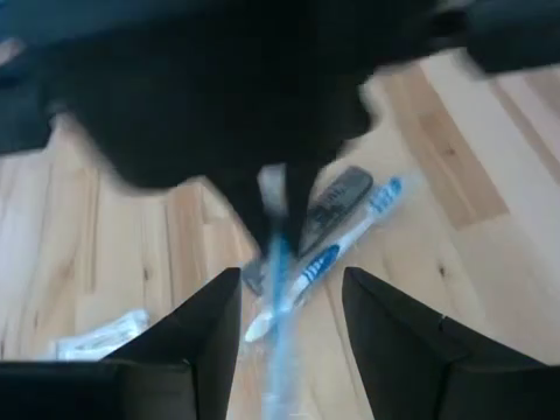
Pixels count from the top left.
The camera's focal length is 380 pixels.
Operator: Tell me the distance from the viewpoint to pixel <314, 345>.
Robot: Looks like 254 mm.
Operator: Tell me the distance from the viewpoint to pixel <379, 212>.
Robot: Looks like 275 mm.
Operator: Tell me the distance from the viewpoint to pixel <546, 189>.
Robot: Looks like 257 mm.
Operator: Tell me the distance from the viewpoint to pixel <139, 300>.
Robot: Looks like 311 mm.
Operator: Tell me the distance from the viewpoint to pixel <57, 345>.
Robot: Looks like 309 mm.
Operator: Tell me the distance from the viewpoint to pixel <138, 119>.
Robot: Looks like 64 mm.
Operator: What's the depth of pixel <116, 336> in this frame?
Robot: It's about 283 mm away.
